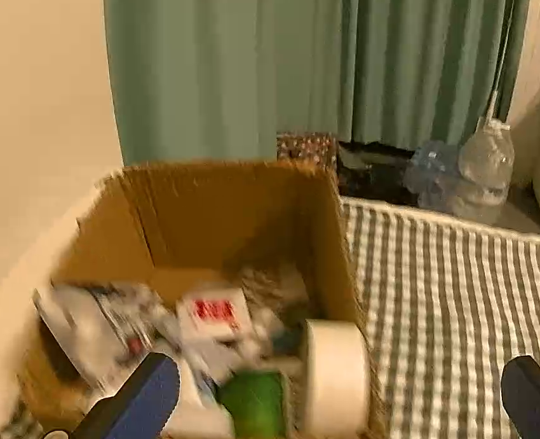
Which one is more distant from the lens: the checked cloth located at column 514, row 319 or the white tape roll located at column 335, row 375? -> checked cloth
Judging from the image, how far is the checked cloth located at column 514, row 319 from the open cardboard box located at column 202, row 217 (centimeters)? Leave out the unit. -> 36.9
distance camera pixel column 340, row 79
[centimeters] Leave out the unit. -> 190.8
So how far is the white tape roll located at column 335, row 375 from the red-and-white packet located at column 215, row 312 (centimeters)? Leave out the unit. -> 16.3
